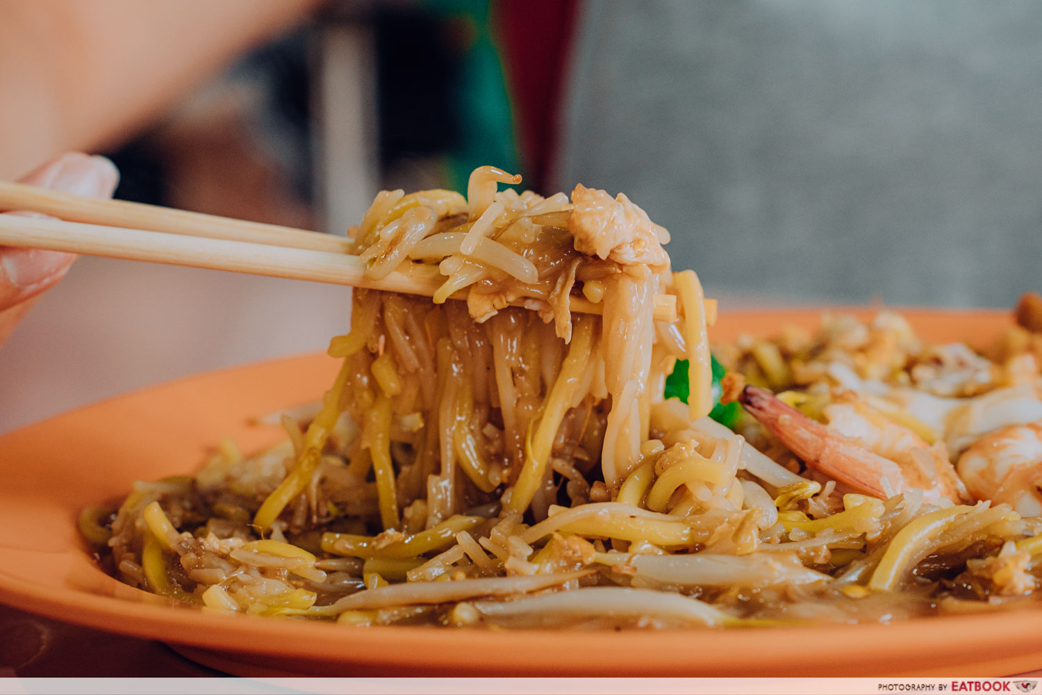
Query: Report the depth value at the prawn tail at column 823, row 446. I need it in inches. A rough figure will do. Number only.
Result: 7
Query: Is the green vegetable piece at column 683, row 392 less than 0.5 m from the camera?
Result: yes
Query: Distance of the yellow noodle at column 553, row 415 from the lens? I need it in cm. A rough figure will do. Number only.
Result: 17
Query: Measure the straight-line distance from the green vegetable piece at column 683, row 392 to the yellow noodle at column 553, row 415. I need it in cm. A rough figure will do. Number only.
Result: 3
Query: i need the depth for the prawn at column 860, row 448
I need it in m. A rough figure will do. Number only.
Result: 0.17
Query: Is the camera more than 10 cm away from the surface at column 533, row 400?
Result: yes
